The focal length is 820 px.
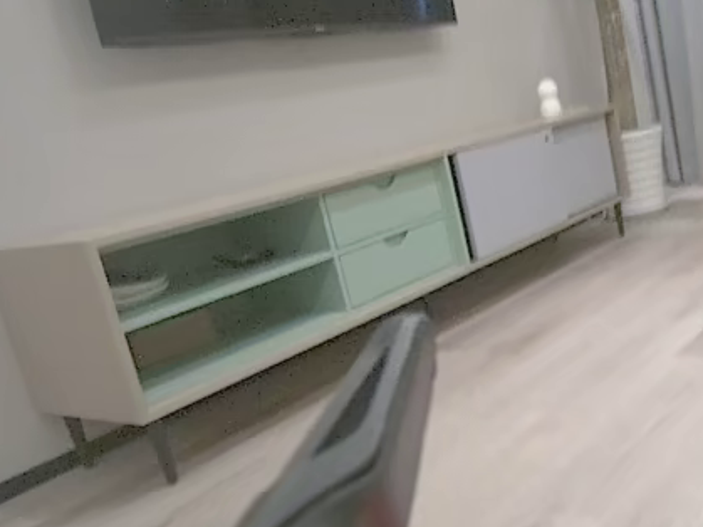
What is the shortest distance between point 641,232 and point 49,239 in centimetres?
199.3

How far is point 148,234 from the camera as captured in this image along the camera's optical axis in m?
1.75

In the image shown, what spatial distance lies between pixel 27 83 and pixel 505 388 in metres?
1.20

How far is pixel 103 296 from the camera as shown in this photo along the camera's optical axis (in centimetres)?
167.2

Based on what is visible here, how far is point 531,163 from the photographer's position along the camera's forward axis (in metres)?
2.53

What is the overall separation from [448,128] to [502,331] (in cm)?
92.9

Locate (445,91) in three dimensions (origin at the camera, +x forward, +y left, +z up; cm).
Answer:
(283.4, -31.8, 58.6)

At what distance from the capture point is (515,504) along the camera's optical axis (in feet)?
4.18

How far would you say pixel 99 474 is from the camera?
1948 mm

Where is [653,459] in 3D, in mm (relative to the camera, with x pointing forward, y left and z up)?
(1274, -485, -324)

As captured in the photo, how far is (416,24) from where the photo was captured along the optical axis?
2635 mm

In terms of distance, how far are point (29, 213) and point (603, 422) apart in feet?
4.21

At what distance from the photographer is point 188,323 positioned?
205.6 centimetres

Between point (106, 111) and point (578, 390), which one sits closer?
point (578, 390)

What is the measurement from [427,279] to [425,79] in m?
0.85

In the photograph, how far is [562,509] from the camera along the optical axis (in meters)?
1.22

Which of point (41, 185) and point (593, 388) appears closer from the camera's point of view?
point (593, 388)

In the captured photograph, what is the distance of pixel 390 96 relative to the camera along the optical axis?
266.3cm

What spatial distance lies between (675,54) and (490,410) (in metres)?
2.65

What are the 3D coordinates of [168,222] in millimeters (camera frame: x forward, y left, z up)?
(1788, 345, 80)
